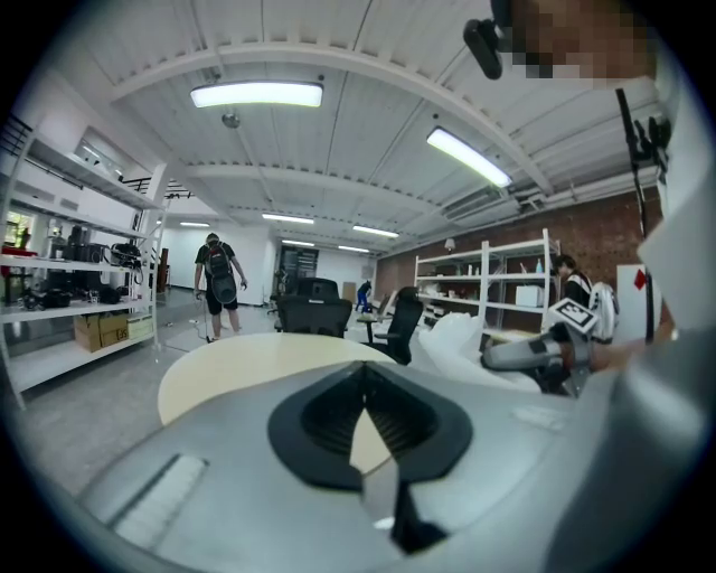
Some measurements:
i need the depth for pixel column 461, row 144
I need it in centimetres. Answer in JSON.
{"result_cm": 103.1}
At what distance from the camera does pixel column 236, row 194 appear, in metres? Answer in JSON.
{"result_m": 2.675}
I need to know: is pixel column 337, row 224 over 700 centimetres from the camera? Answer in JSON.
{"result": false}
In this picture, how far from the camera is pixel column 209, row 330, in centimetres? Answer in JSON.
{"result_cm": 208.4}
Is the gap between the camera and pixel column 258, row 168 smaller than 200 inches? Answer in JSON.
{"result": true}
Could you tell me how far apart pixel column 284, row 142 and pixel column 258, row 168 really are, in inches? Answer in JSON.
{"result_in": 25.1}
